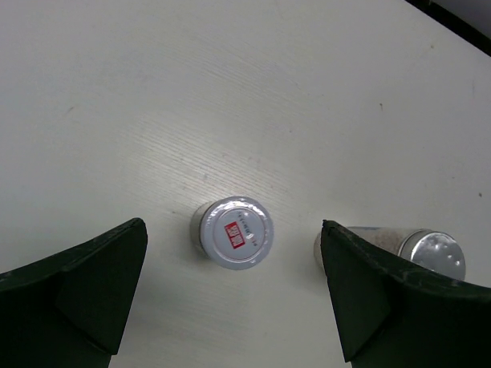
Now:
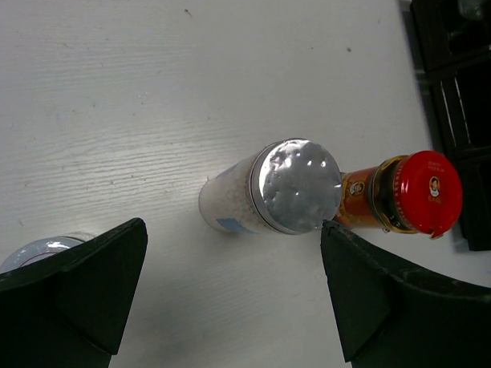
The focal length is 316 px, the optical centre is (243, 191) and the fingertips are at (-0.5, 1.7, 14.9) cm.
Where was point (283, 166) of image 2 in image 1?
[433, 247]
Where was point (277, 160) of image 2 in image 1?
[431, 242]
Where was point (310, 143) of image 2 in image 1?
[456, 244]
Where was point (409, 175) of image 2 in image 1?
out of view
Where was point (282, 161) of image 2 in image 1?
[434, 244]
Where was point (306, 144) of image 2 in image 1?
[453, 243]
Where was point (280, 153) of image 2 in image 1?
[435, 238]
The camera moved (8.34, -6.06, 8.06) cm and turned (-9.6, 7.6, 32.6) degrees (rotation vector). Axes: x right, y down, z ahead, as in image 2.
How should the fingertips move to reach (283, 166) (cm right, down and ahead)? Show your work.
In image 1: (433, 247)
Lens distortion: small
Without the rotation = (433, 247) rotated by (9.6, -7.6, -32.6) degrees = (369, 101)
Shift in x = 369 - 283 = 86 px
Pixels from centre = 369 - 243 = 126 px
Depth = (focal length * move right - pixels from centre * move ahead) / shift = (316 * 8.34 - 126 * 8.06) / 86 = (2635.44 - 1015.56) / 86 = 1619.88 / 86 = 18.8 cm
Right of the camera = (x - centre x) * depth / focal length = (283 - 243) * 18.8 / 316 = 2.4 cm
Down from the camera = (y - centre y) * depth / focal length = (166 - 191) * 18.8 / 316 = -1.5 cm
Offset = (right, down, depth) - fingertips = (2.4, -1.5, 18.8) - (-0.5, 1.7, 14.9) = (2.9, -3.2, 3.9) cm
Would the fingertips close on that exact spot? no
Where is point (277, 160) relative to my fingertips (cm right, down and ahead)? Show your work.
In image 1: (431, 242)
Lens distortion: small
Without the rotation = (431, 242) rotated by (9.6, -7.6, -32.6) degrees = (366, 98)
Shift in x = 366 - 277 = 89 px
Pixels from centre = 366 - 243 = 123 px
Depth = (focal length * move right - pixels from centre * move ahead) / shift = (316 * 8.34 - 123 * 8.06) / 89 = (2635.44 - 991.38) / 89 = 1644.06 / 89 = 18.5 cm
Right of the camera = (x - centre x) * depth / focal length = (277 - 243) * 18.5 / 316 = 2.0 cm
Down from the camera = (y - centre y) * depth / focal length = (160 - 191) * 18.5 / 316 = -1.8 cm
Offset = (right, down, depth) - fingertips = (2.0, -1.8, 18.5) - (-0.5, 1.7, 14.9) = (2.5, -3.5, 3.6) cm
Would the fingertips close on that exact spot? no
